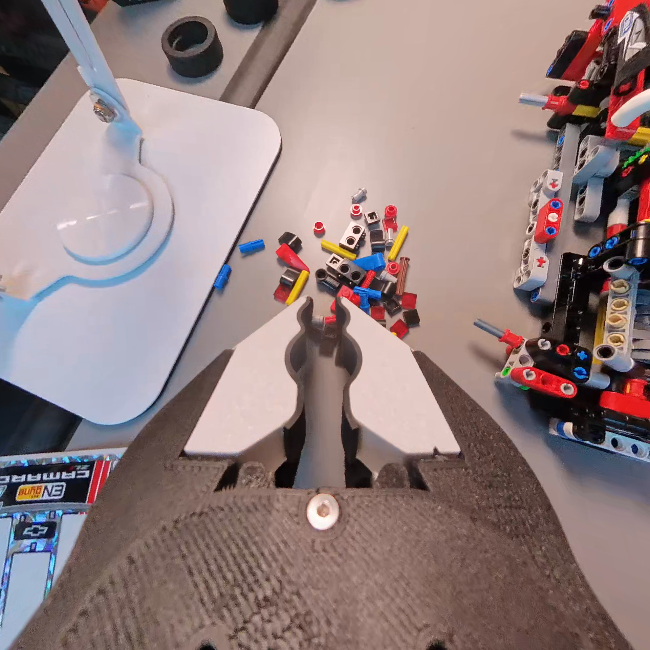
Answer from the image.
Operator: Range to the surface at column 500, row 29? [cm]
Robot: 20.0 cm.
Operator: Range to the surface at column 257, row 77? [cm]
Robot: 20.8 cm.
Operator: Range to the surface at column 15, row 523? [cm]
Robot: 14.6 cm.
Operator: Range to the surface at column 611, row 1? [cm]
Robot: 14.1 cm.
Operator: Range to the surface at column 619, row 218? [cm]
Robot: 14.9 cm.
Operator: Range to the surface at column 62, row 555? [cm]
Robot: 14.0 cm.
